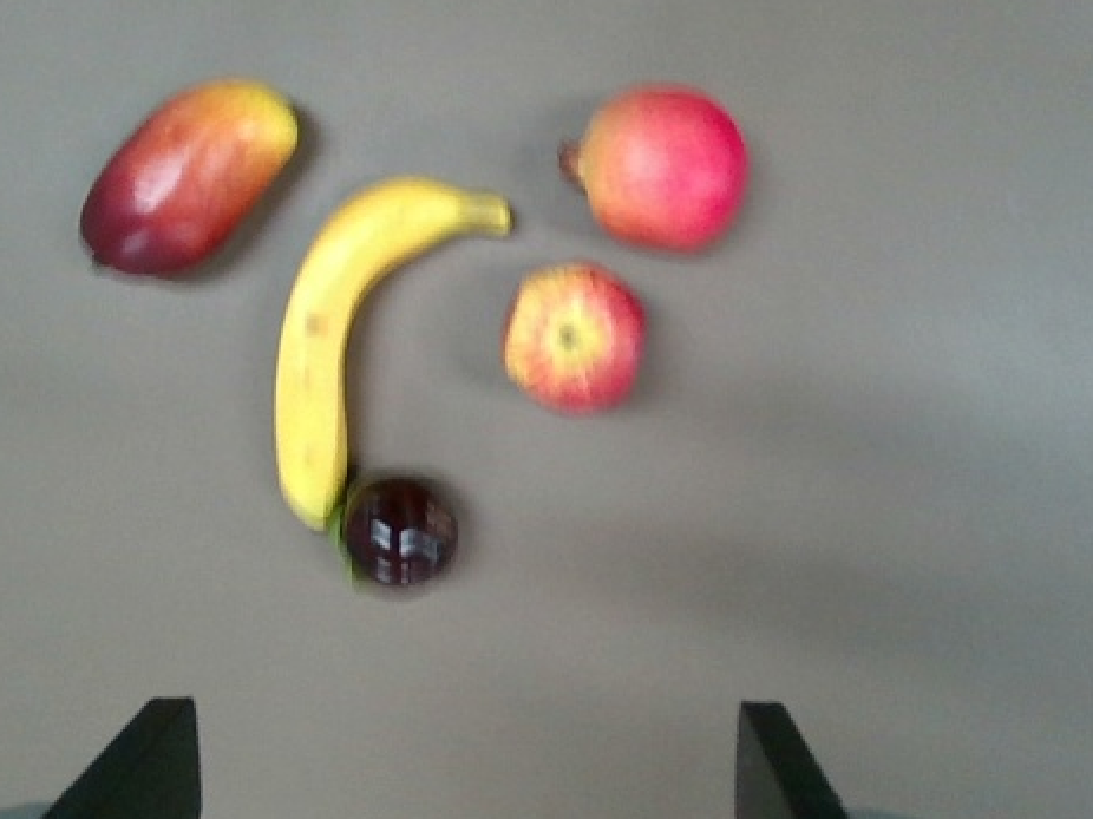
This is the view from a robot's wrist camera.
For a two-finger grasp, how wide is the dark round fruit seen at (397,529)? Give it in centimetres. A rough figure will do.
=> 6 centimetres
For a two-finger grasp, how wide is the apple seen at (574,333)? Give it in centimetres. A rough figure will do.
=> 6 centimetres
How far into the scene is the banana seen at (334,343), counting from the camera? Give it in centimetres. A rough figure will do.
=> 45 centimetres
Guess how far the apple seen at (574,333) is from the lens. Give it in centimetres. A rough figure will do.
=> 42 centimetres
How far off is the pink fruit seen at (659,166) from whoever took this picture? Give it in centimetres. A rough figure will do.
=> 40 centimetres
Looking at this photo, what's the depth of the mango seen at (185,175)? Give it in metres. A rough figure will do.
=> 0.43 metres
